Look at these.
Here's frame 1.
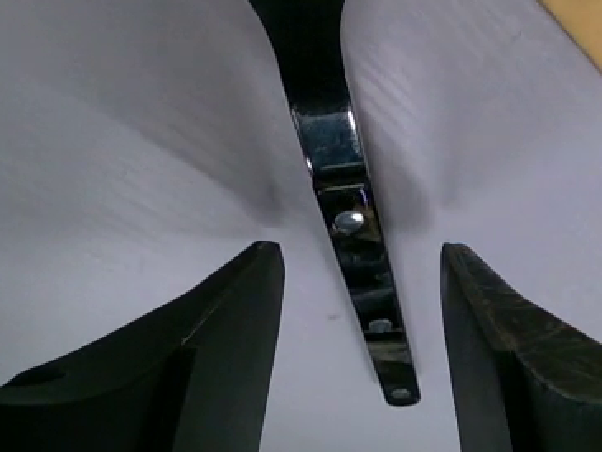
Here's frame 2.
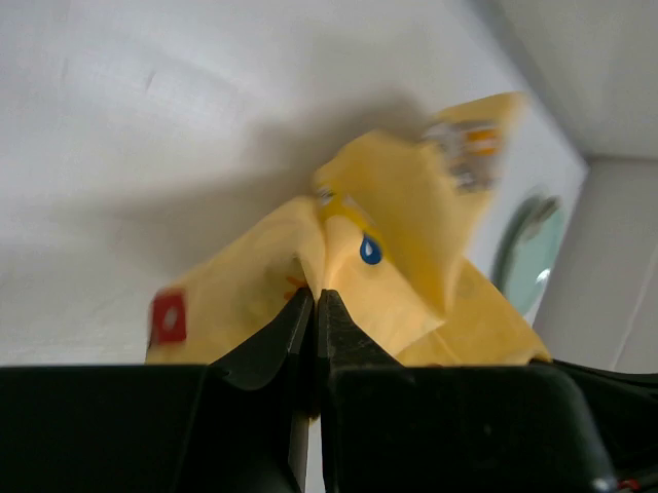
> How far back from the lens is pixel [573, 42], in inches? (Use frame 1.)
Around 4.4 inches.
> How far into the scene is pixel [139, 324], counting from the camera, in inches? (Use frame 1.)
3.9 inches from the camera.
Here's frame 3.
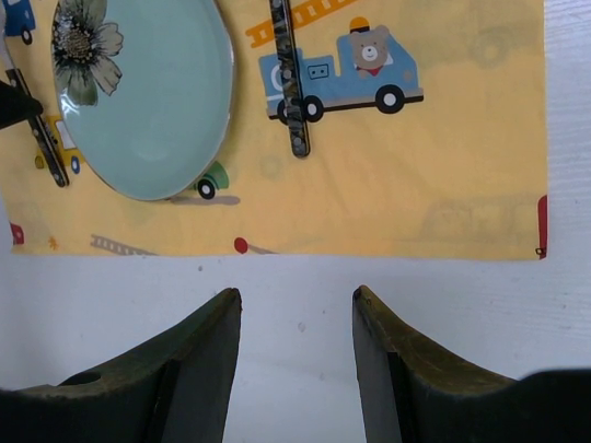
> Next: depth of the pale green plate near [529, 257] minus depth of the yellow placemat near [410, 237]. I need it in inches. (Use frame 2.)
Approximately 17.8 inches.
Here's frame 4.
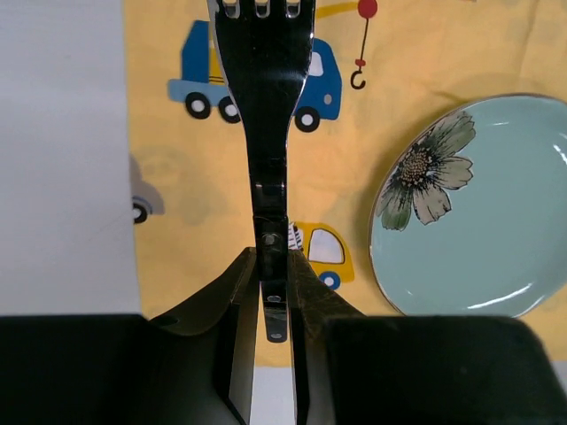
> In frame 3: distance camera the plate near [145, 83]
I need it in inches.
14.4 inches or so.
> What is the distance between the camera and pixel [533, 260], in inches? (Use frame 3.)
The camera is 10.2 inches from pixel [533, 260].
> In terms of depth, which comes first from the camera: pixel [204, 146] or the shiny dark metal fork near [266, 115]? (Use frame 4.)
The shiny dark metal fork near [266, 115].
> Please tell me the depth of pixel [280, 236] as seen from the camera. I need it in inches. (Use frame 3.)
13.5 inches.
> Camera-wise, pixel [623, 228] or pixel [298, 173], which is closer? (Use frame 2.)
Pretty sure it's pixel [298, 173].
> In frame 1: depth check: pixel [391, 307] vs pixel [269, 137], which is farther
Pixel [391, 307] lies farther out.
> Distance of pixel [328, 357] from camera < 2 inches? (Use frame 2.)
No.
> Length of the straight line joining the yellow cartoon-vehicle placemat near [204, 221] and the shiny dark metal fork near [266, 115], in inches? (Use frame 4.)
I'd say 6.9 inches.
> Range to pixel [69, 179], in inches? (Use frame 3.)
It's about 17.7 inches away.
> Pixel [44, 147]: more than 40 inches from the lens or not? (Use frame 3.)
No.
